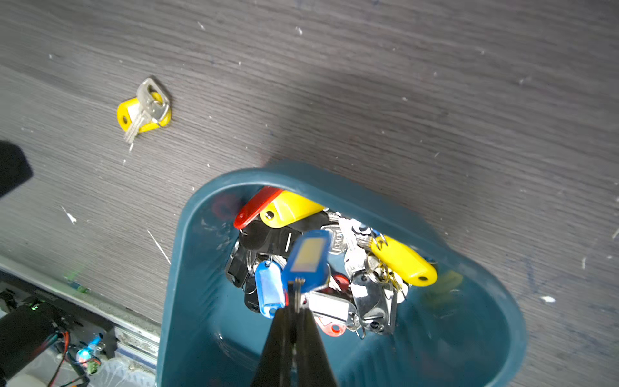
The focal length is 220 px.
Operator check: the red-tagged key at (252, 204) left or right of TCP?
left
From the wrist camera, does the blue-tagged key at (267, 292) show up left or right of the gripper?
left
Robot, is the yellow tag at (400, 258) under 9.7 centimetres from your finger tips? (Y/N)
Y
